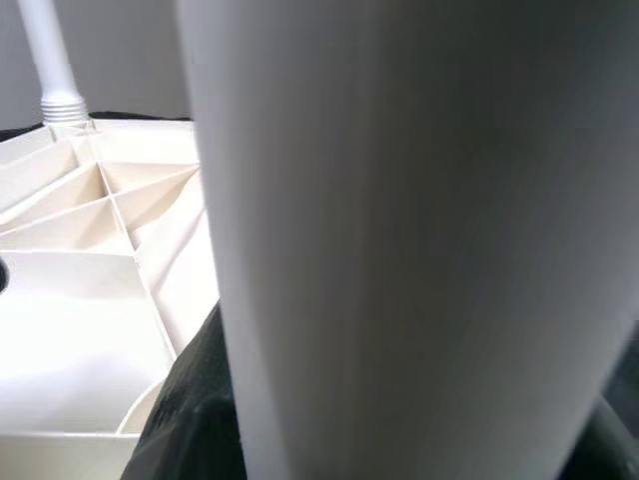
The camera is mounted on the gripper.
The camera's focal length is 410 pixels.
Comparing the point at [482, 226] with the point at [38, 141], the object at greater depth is the point at [38, 141].
